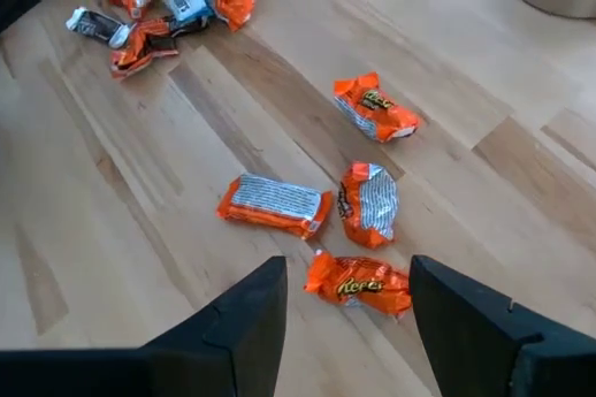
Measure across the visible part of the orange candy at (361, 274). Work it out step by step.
Physical span ≈ 2.7 cm
Endpoints: (357, 299), (365, 258)
Span in pixels = √((365 - 357)² + (299 - 258)²) = 42 px
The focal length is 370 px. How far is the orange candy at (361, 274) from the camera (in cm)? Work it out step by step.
Distance = focal length × physical span / span in pixels = 370 × 2.7 / 42 = 23.8 cm
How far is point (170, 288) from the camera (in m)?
0.285
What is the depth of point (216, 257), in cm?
28.5
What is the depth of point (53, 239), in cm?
32.4
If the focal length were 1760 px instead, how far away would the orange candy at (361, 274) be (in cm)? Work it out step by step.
Distance = focal length × physical span / span in pixels = 1760 × 2.7 / 42 = 113.1 cm
